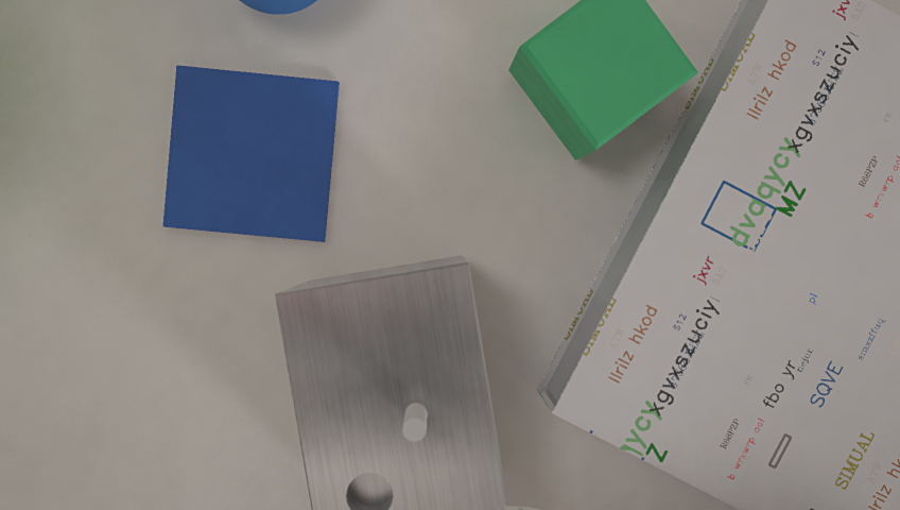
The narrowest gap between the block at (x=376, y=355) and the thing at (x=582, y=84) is 4.5 centimeters.
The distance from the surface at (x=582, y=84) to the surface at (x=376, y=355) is 8.9 centimeters.
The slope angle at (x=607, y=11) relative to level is 0 degrees.
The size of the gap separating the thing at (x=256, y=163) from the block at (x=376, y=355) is 1.1 centimeters.
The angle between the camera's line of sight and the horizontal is 88 degrees.
